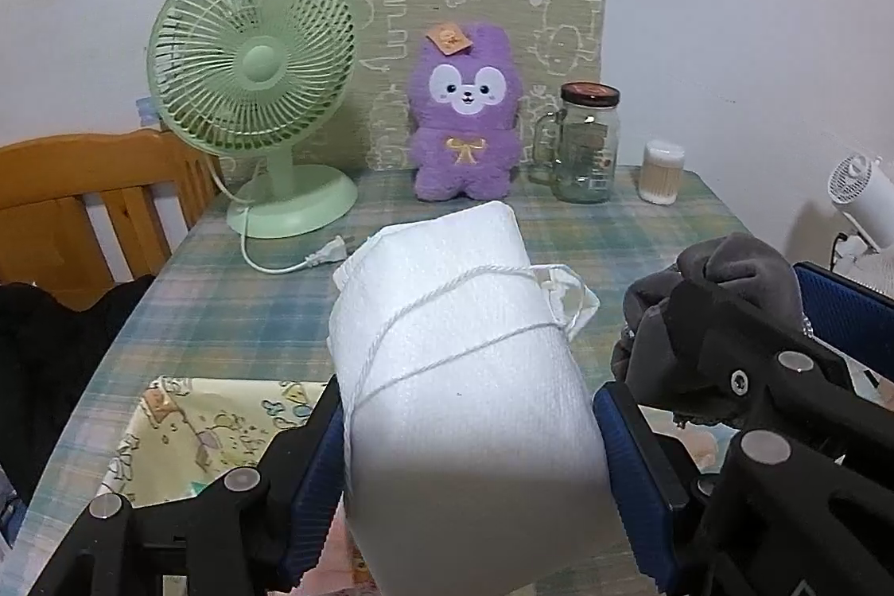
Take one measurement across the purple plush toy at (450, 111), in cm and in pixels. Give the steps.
Real size ≈ 12.7 cm
Endpoints: (413, 112), (516, 110)
Size in pixels = √((516 − 413)² + (112 − 110)²) = 103 px
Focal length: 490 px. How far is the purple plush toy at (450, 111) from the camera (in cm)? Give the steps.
Distance from the camera = focal length × real size ÷ size in pixels = 490 × 12.7 ÷ 103 = 60.4 cm
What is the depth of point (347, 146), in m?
0.670
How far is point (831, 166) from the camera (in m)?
0.728
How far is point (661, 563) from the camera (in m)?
0.061
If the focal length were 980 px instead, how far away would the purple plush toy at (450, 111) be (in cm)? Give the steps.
Distance from the camera = focal length × real size ÷ size in pixels = 980 × 12.7 ÷ 103 = 120.8 cm
